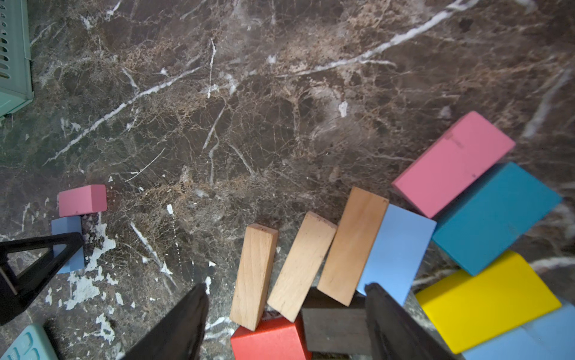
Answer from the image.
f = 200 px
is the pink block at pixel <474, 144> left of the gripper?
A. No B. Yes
A
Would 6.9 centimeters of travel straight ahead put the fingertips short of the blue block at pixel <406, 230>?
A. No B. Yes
A
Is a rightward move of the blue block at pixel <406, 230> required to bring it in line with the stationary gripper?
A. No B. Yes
A
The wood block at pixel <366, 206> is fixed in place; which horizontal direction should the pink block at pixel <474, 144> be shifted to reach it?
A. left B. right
A
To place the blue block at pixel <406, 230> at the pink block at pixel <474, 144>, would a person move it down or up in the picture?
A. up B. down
A
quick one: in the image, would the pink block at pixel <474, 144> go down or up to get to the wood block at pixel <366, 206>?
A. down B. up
A
